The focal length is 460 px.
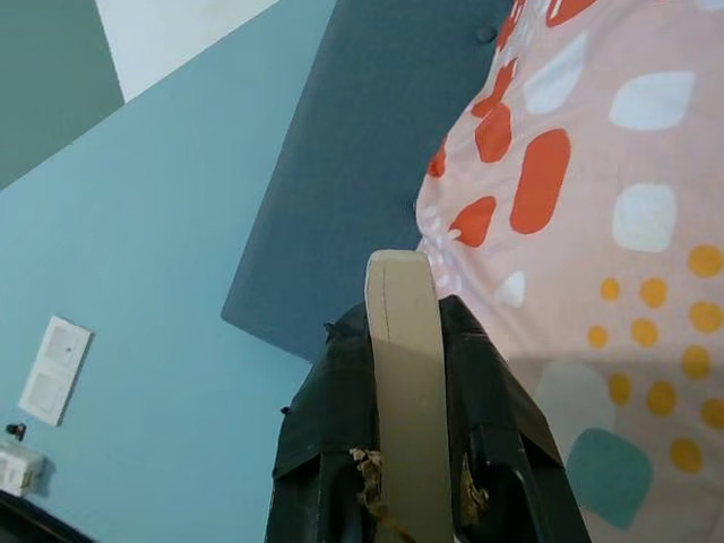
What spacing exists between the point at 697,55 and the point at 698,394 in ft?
0.60

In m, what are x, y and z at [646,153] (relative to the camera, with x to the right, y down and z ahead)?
(0.163, -0.062, 0.261)

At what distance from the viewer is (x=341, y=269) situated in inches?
22.26

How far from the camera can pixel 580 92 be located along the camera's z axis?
12.10 inches

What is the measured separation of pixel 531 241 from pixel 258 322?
0.38 m

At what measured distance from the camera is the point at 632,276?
251mm

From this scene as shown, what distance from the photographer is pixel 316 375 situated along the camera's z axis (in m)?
0.07

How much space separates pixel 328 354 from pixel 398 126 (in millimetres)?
537

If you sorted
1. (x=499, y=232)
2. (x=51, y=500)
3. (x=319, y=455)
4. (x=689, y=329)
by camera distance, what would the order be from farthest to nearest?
(x=51, y=500) > (x=499, y=232) > (x=689, y=329) > (x=319, y=455)

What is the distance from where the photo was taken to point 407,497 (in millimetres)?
71

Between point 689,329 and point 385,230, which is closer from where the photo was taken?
point 689,329

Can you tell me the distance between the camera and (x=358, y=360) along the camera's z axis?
0.07 meters

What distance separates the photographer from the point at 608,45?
30.0cm

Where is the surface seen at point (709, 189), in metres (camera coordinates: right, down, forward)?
(0.181, -0.037, 0.236)

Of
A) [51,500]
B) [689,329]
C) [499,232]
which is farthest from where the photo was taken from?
[51,500]

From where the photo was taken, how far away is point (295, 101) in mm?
679

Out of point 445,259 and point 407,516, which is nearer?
point 407,516

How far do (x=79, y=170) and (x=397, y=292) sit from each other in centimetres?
92.2

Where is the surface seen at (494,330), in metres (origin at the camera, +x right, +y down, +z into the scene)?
(0.091, 0.047, 0.312)

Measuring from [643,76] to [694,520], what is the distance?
0.799 ft

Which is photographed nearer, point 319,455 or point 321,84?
point 319,455

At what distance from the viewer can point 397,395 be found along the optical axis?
7.7 cm

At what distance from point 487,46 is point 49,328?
83.6 centimetres
